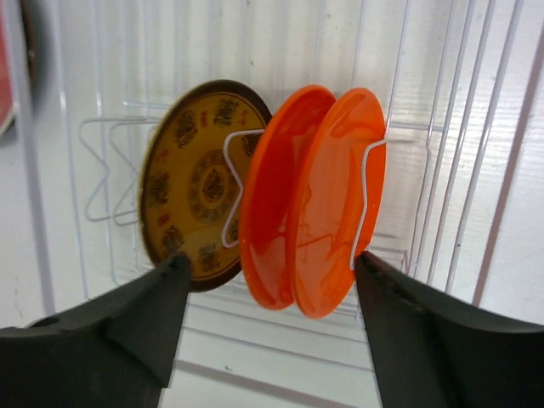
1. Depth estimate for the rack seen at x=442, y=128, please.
10.5 inches.
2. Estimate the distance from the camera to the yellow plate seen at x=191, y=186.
9.0 inches.
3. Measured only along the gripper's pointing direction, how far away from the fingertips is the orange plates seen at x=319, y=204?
1.6 inches.
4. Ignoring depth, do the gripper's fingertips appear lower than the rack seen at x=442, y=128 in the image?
Yes.
